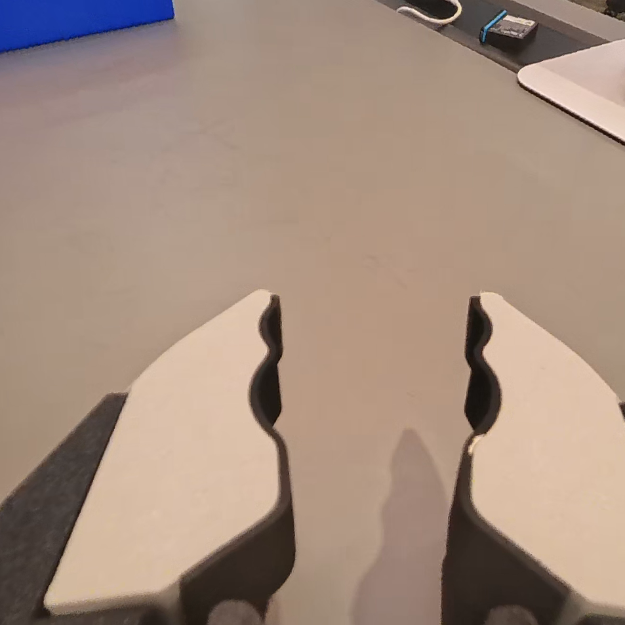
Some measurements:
Camera distance of the point at (530,277)?
The point at (530,277) sits about 27.1 centimetres away.
Depth estimate for the point at (83,517), please.
I'd estimate 7.3 centimetres.
Range to the point at (260,364)?
The depth is 10.1 centimetres.
Please report how much more distance separates the camera from the point at (332,54) than from the point at (117,359).
Just about 23.2 centimetres.
Estimate how far the point at (530,277) lies from the point at (260,364) in the physical scene.
Roughly 21.4 centimetres in a straight line.
I want to know how far the point at (185,388) is from the camera.
The camera is 9.6 centimetres from the point at (185,388).
Is the point at (399,94) more distant from the camera than 70 centimetres? Yes or no?
No.
